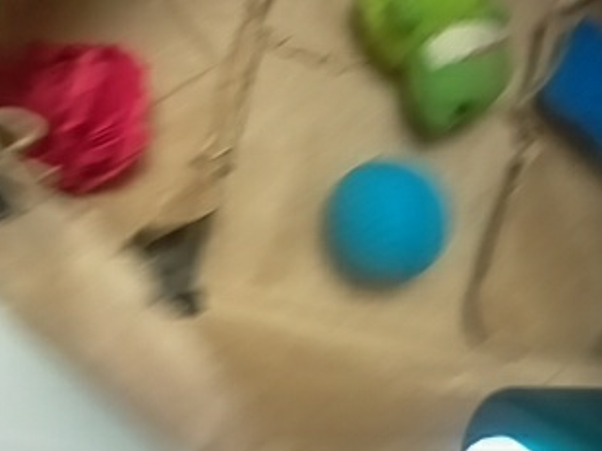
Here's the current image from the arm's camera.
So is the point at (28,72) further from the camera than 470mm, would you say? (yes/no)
No
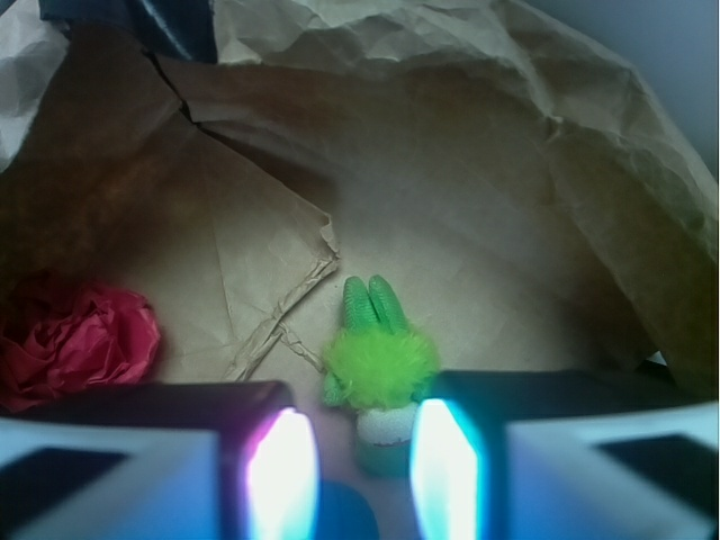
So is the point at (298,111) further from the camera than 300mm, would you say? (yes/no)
No
